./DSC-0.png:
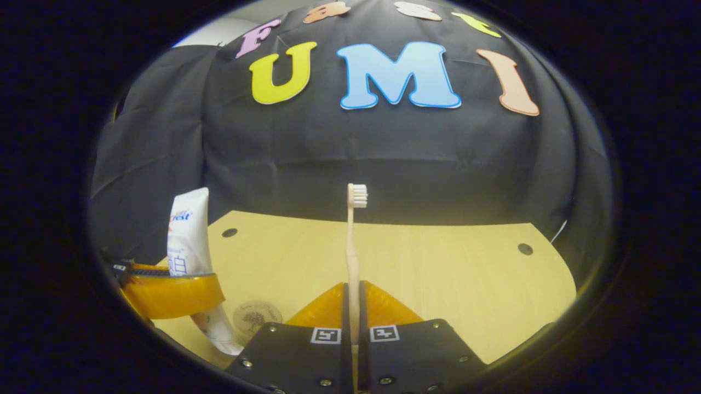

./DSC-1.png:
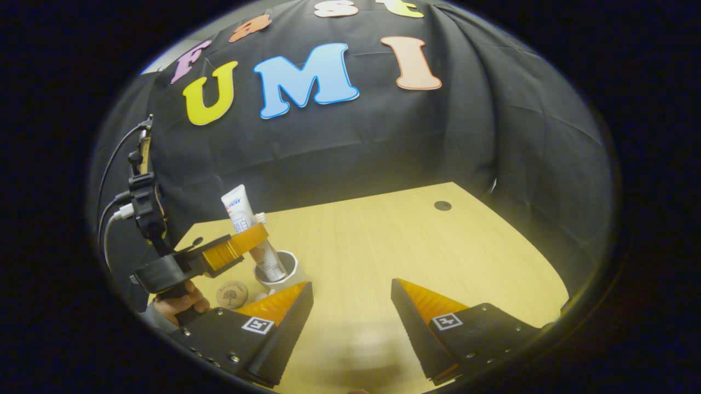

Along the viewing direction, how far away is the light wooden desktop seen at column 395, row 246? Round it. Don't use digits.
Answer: Thirty-six centimetres.
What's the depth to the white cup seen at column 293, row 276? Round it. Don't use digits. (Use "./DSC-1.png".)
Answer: Twenty-two centimetres.
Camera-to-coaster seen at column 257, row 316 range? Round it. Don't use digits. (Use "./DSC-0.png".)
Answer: Nineteen centimetres.
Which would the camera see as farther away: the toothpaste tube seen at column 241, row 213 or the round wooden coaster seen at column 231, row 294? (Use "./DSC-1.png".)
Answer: The round wooden coaster.
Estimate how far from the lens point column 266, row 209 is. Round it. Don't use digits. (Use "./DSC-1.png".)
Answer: Sixty-nine centimetres.
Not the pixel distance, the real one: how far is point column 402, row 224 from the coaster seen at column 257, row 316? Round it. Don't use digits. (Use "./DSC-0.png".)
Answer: Forty-nine centimetres.
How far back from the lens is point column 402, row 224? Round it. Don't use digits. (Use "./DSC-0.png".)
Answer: Fifty-five centimetres.
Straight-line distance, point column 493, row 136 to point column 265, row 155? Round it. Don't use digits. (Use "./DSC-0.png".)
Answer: Eighty centimetres.
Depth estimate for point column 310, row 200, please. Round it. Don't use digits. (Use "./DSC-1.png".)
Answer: Sixty-eight centimetres.
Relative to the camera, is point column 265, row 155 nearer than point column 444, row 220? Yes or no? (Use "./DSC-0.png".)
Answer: No.
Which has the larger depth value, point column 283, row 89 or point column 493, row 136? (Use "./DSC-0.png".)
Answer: Point column 283, row 89.
